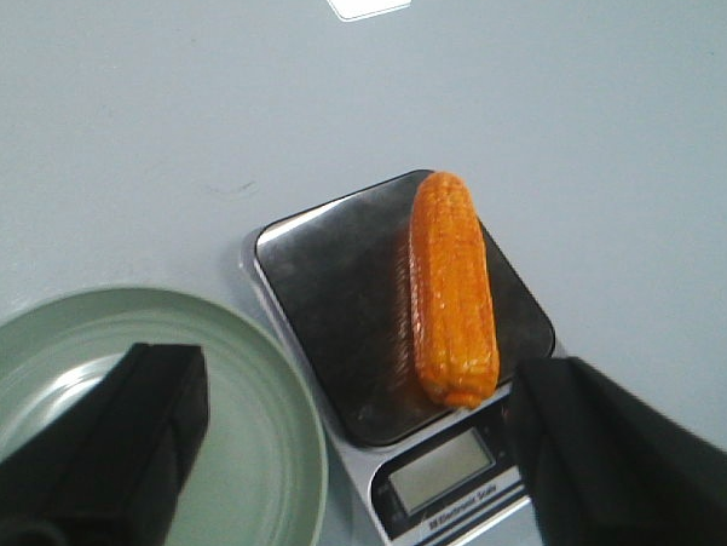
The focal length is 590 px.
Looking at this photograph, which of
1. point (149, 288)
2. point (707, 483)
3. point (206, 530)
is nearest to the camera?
point (707, 483)

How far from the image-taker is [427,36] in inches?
18.96

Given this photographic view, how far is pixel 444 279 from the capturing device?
297 mm

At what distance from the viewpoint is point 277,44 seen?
0.452 meters

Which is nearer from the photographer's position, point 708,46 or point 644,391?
point 644,391

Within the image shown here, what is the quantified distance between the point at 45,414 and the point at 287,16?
1.097 ft

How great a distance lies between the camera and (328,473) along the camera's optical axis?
0.320 metres

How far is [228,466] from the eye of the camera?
307 millimetres

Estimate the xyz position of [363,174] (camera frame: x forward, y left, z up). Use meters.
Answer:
(0.409, 0.000, 0.068)

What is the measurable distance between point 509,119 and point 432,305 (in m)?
0.225

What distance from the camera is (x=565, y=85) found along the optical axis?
0.482 m

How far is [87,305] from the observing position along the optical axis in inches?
12.41

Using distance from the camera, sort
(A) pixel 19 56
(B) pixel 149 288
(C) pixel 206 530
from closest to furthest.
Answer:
(C) pixel 206 530, (B) pixel 149 288, (A) pixel 19 56

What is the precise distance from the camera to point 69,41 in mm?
422

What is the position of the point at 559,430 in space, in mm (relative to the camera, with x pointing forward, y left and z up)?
(90, -29, -23)

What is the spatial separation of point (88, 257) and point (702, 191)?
0.434 meters

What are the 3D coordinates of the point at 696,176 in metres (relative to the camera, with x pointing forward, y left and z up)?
(0.459, -0.257, 0.075)

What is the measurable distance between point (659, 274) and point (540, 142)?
0.420ft

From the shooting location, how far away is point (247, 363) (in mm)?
324

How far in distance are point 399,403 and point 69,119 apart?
286mm

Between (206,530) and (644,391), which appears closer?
(206,530)
